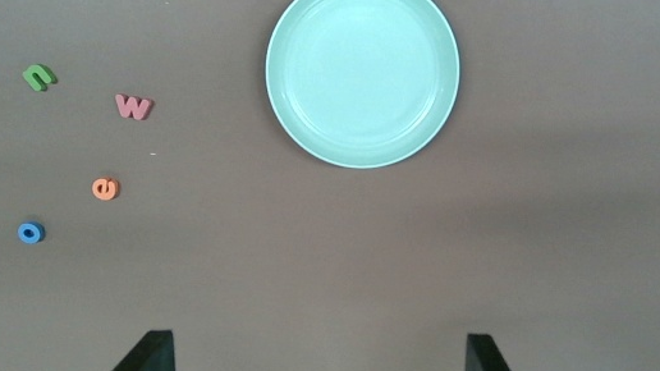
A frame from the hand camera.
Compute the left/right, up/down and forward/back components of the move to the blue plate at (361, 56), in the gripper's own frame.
right: 1.8cm, up: 13.0cm, forward: 37.4cm
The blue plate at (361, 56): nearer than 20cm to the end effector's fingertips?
no
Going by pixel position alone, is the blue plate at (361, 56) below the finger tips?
no
